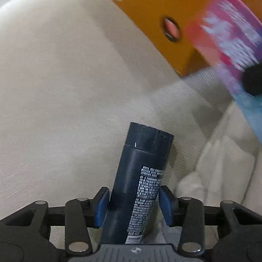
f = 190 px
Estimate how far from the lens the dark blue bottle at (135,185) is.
Roughly 13 cm from the viewpoint.
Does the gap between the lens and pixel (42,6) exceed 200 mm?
yes
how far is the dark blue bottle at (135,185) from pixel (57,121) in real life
Approximately 10 cm.
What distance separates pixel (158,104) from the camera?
Pixel (158,104) sits about 18 cm away.
